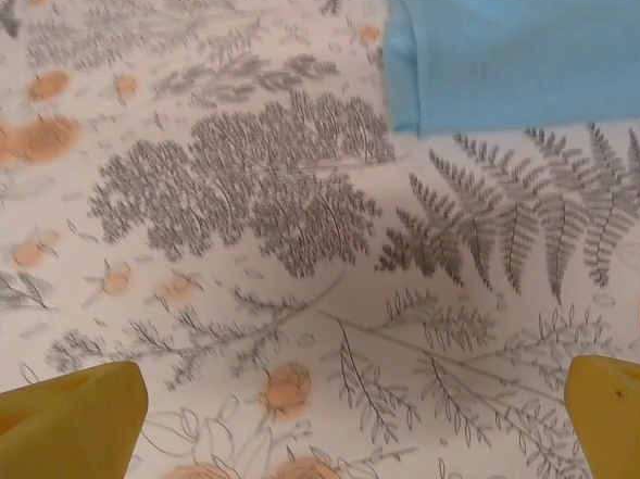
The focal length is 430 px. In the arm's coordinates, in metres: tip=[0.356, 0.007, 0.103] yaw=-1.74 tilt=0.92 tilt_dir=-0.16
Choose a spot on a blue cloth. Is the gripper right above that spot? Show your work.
Blue cloth: at (501, 43)
Where the gripper would land: (358, 407)
Gap right in the picture ≈ 0.082 m
Gap up in the picture ≈ 0.174 m
Picture right, in the arm's axes = (cos(yaw), sin(yaw)) = (cos(-1.74), sin(-1.74)) = (-0.168, -0.986)
Picture up, in the arm's axes = (-sin(yaw), cos(yaw)) = (0.986, -0.168)
Move = gap right * picture right + gap up * picture up = 0.082 * (-0.168, -0.986) + 0.174 * (0.986, -0.168) = (0.158, -0.110) m
Target = tip + move = (0.356, 0.007) + (0.158, -0.110) = (0.514, -0.103) m
Distance to move = sqrt(0.158^2 + (-0.110)^2) = 0.193 m
Lined up (within 0.02 m)? 0.193 >= 0.02, so no
